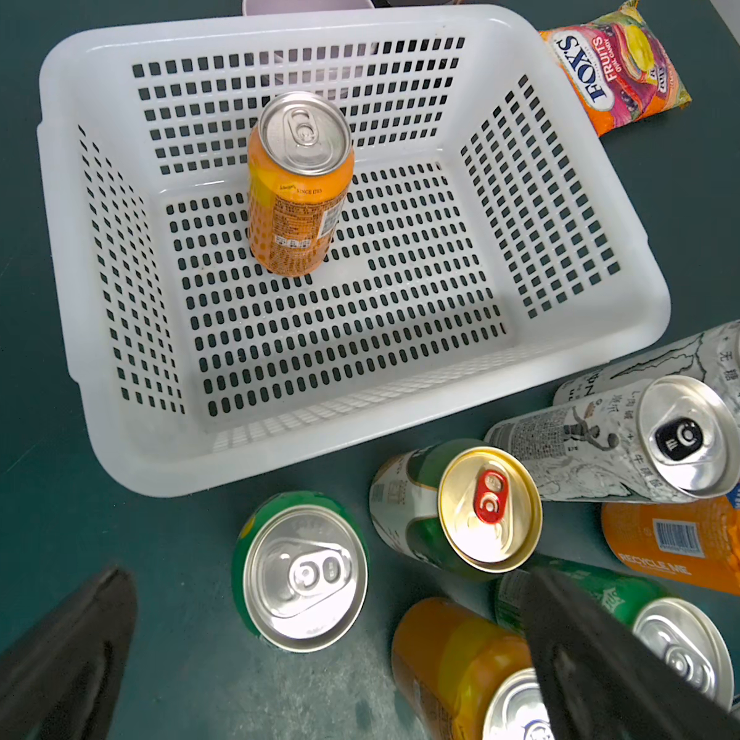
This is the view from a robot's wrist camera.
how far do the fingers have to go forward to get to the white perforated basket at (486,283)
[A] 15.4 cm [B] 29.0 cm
B
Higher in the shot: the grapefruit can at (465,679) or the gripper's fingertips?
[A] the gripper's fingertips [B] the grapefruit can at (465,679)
A
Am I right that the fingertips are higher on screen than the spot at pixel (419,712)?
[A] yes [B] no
A
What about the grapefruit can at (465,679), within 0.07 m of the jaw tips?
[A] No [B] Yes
A
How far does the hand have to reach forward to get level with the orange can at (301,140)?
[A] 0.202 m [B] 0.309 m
A
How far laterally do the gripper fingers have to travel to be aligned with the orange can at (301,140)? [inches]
0.6 in to the left
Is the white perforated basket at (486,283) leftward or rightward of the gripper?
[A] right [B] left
A
